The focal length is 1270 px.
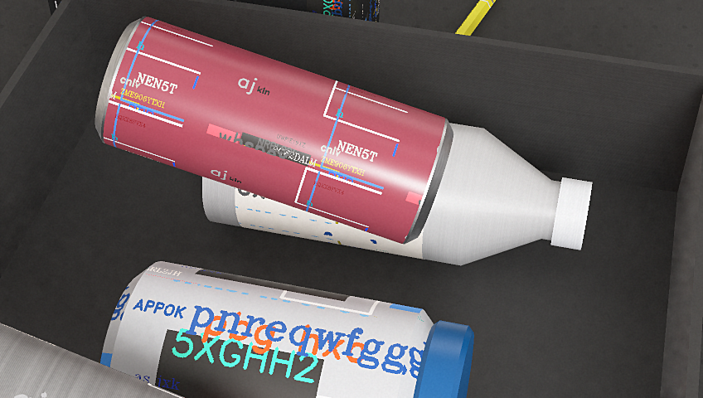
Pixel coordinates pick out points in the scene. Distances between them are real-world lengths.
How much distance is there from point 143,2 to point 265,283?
0.616 feet

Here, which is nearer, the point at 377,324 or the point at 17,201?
the point at 377,324

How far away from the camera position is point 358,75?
60.0 centimetres

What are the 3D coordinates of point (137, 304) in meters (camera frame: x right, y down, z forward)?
(-0.078, 0.038, 0.461)

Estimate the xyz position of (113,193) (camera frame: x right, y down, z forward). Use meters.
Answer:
(-0.113, -0.003, 0.604)

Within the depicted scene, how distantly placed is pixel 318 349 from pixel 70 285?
0.164 meters

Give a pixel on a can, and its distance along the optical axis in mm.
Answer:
[273,129], 478 mm

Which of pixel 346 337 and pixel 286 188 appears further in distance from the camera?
pixel 286 188

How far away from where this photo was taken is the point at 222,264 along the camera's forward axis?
573mm

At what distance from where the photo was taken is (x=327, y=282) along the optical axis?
0.565 metres

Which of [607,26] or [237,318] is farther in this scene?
[607,26]

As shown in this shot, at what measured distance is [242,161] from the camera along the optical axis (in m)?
0.483

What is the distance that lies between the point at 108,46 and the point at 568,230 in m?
0.246

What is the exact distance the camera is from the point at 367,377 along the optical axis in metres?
0.441

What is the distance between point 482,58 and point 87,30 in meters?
0.194

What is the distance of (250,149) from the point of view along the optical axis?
0.480 meters

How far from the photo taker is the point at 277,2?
0.618 meters

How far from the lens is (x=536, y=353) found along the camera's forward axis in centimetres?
53.7
